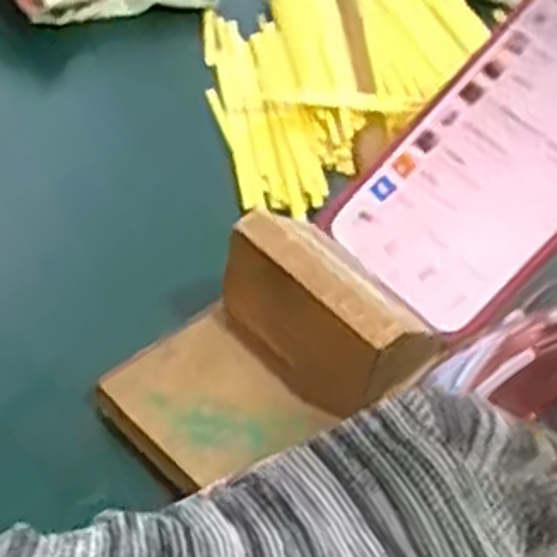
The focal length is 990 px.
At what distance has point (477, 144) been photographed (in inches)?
16.77

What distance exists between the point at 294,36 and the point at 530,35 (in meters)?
0.152

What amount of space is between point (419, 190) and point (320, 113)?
3.53 inches

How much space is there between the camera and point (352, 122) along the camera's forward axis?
1.640ft

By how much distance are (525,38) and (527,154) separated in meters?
0.048

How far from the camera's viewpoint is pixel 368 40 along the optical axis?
0.545 m

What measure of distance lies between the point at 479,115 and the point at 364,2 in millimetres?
163

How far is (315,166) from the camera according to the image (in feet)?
1.587

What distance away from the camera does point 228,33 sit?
21.46 inches

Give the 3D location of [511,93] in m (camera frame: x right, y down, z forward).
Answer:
(0.094, -0.074, 0.428)

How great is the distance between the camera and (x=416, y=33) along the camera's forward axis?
0.555 m

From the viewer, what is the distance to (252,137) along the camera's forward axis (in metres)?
0.493

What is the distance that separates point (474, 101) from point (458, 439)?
10.87 inches

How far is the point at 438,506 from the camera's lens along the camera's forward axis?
16.8 centimetres

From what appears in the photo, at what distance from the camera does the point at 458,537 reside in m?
0.164

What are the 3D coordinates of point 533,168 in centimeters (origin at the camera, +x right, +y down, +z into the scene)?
(10.1, -4.3, 41.7)

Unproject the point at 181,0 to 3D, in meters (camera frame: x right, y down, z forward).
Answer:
(-0.052, -0.147, 0.549)
